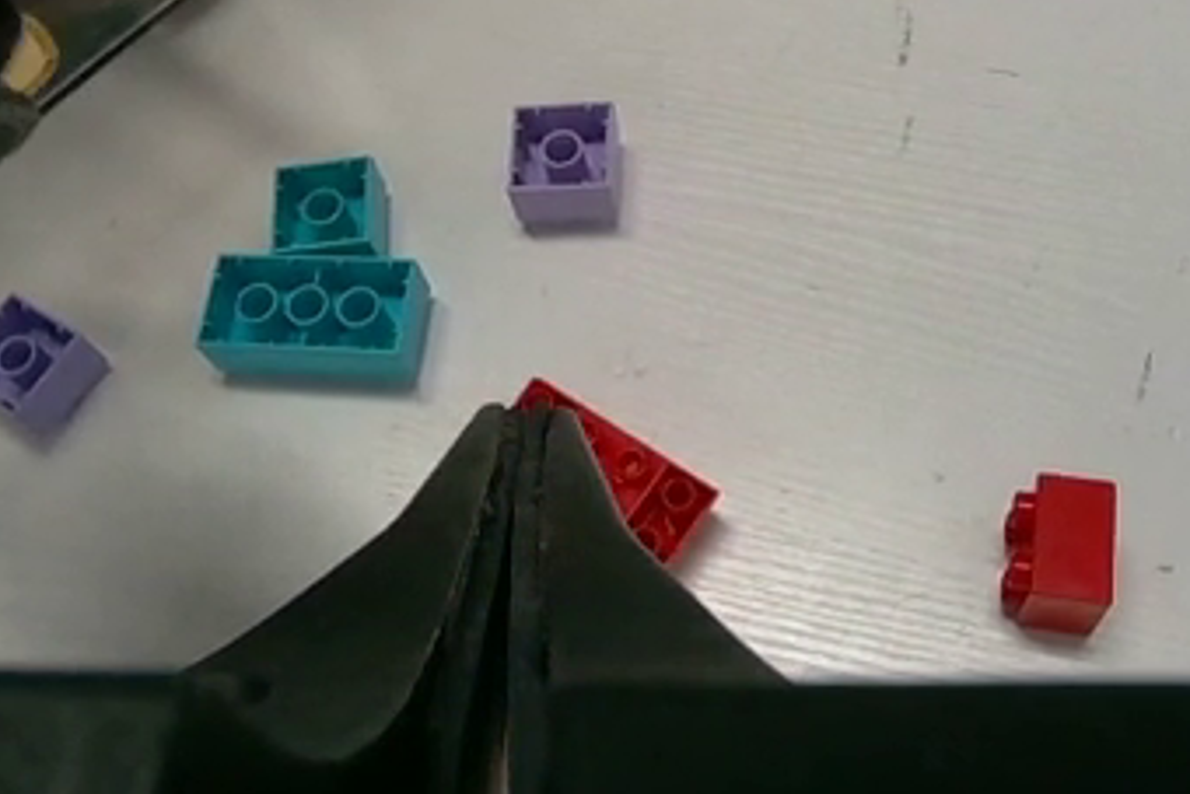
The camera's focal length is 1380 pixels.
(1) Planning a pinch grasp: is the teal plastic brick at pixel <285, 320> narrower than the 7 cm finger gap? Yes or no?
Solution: Yes
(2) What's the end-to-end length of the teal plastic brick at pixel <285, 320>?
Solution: 7.0 cm
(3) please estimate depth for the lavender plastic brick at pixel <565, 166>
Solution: 42.0 cm
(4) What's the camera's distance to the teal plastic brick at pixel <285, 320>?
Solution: 41.6 cm
